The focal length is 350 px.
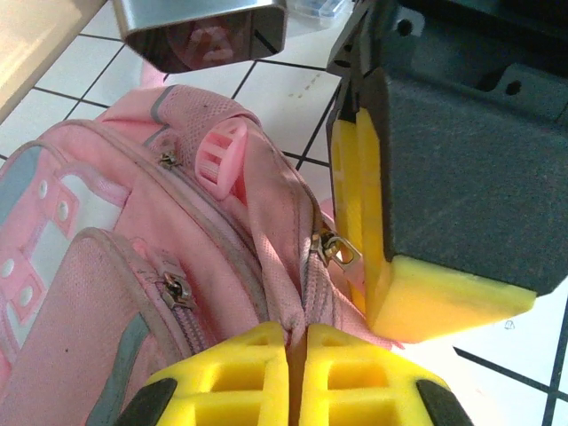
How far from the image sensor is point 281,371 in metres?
0.07

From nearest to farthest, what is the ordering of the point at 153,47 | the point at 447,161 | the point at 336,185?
the point at 447,161
the point at 153,47
the point at 336,185

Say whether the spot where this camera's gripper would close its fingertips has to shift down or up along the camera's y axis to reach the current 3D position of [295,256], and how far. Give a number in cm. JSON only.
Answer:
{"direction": "up", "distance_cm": 2.0}

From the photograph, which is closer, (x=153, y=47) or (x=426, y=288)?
(x=426, y=288)

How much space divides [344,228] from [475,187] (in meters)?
0.06

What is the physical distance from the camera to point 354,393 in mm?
60

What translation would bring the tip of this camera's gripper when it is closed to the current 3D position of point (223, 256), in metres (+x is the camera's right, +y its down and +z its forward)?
(-0.025, -0.018, 0.047)

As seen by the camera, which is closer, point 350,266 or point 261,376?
point 261,376

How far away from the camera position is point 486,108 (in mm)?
65

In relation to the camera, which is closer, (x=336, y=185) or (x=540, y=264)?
(x=540, y=264)

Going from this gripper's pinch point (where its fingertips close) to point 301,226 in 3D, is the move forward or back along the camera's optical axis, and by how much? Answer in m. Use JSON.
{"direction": "forward", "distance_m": 0.028}

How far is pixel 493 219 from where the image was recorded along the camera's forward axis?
0.226ft

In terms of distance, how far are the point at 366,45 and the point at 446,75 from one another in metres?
0.02

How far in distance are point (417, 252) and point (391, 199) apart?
0.01 meters

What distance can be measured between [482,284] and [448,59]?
0.161ft

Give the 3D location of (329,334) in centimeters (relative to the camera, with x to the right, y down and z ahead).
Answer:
(1.1, 2.8, 8.3)

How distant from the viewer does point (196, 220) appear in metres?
0.16

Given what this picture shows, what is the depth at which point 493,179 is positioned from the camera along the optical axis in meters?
0.07

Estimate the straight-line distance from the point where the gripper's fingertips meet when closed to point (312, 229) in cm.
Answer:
4.1

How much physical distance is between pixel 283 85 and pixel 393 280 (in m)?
0.30

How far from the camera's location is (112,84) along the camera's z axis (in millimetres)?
416

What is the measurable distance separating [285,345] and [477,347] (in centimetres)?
18.2

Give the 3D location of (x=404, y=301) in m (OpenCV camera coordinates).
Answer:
(0.028, 0.020, 0.081)

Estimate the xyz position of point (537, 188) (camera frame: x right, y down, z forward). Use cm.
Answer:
(5.0, -0.5, 6.8)

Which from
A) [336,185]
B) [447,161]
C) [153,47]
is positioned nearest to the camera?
[447,161]

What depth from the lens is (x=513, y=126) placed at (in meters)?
0.07

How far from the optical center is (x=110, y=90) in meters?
0.41
